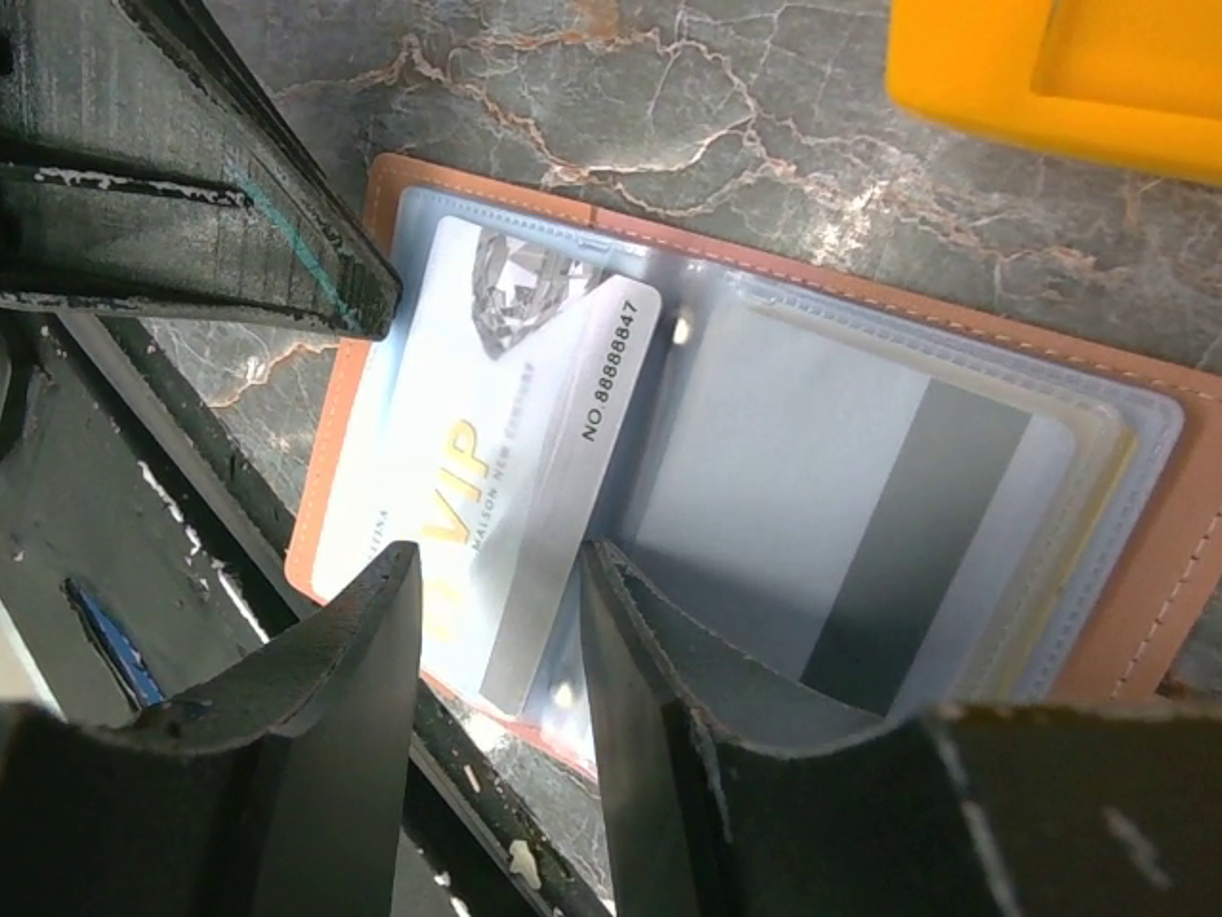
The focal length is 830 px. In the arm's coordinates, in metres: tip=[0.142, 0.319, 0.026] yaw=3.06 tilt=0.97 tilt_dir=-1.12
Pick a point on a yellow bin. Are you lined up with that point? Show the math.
Yellow bin: at (1167, 86)
Spot straight below the gripper: (530, 548)
Error right in the picture: about 0.092 m
Error up in the picture: about 0.059 m
Picture right, in the arm's axes = (cos(yaw), sin(yaw)) = (cos(3.06), sin(3.06)) = (-0.997, 0.082)
Picture up, in the arm's axes = (-sin(yaw), cos(yaw)) = (-0.082, -0.997)
Move = error right * picture right + error up * picture up = 0.092 * (-0.997, 0.082) + 0.059 * (-0.082, -0.997) = (-0.097, -0.051) m
Goal = tip + move = (0.142, 0.319) + (-0.097, -0.051) = (0.045, 0.268) m
Distance to move = sqrt((-0.097)^2 + (-0.051)^2) = 0.110 m
Lined up (within 0.02 m)? 0.110 >= 0.02, so no
